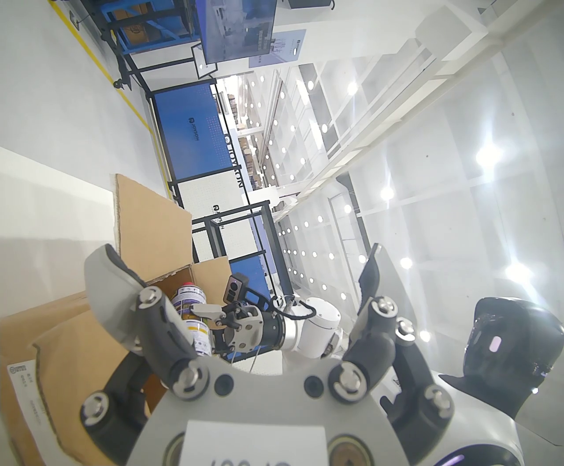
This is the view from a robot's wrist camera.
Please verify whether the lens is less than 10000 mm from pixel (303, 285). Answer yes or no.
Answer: yes
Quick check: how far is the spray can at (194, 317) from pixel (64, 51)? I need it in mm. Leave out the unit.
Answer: 2310
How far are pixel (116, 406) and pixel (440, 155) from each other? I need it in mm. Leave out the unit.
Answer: 5168
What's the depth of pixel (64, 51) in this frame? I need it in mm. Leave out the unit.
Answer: 1366
